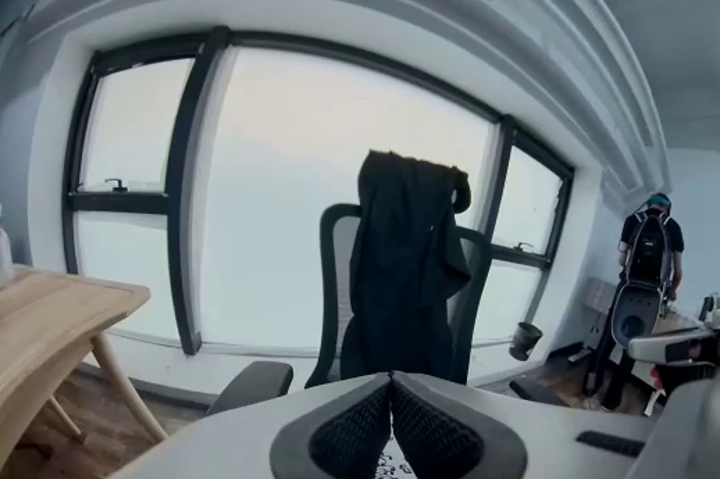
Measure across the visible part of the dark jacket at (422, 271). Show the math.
True span ~ 31.3 cm
Edge pixels: (351, 264), (469, 276)
Span in the image = sqrt((469 - 351)**2 + (276 - 264)**2) = 119 px
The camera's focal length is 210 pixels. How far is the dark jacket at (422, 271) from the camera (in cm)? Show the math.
Distance from the camera = focal length * true span / span in the image = 210 * 31.3 / 119 = 55.2 cm
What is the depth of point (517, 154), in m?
1.105
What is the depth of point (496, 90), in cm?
78.3
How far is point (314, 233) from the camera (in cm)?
92.4
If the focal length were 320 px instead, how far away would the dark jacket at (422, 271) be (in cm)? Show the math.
Distance from the camera = focal length * true span / span in the image = 320 * 31.3 / 119 = 84.2 cm
